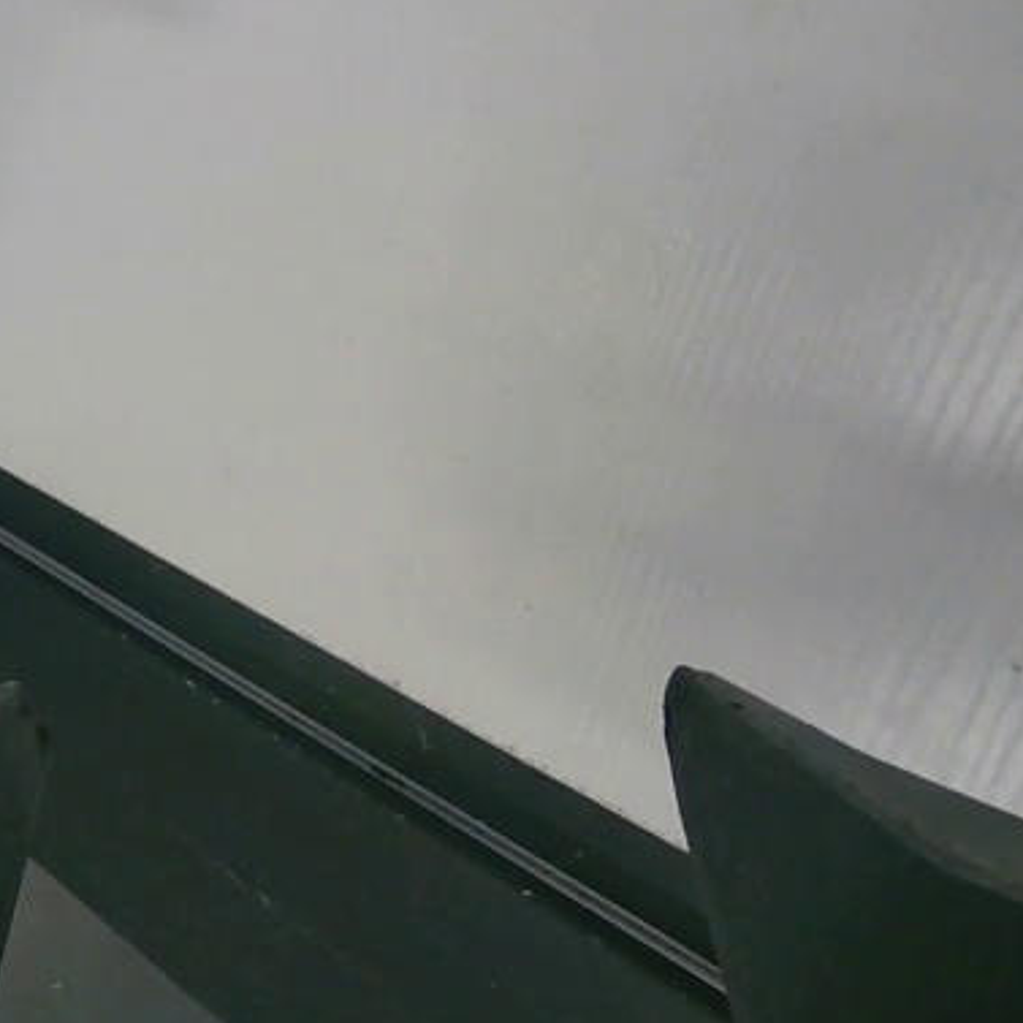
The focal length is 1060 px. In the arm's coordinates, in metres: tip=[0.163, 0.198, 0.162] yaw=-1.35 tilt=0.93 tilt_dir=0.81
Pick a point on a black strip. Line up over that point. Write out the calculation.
Black strip: at (307, 799)
Where the gripper would land: (724, 560)
Error right in the picture ≈ -0.140 m
Error up in the picture ≈ -0.096 m
Picture right, in the arm's axes = (cos(yaw), sin(yaw)) = (cos(-1.35), sin(-1.35)) = (0.219, -0.976)
Picture up, in the arm's axes = (-sin(yaw), cos(yaw)) = (0.976, 0.219)
Move = error right × picture right + error up × picture up = -0.140 × (0.219, -0.976) + (-0.096) × (0.976, 0.219) = (-0.124, 0.116) m
New position = tip + move = (0.163, 0.198) + (-0.124, 0.116) = (0.039, 0.314) m
Length of the move = √((-0.124)² + 0.116²) = 0.170 m
Lined up to begin with (within 0.02 m)? 0.170 ≥ 0.02, so no
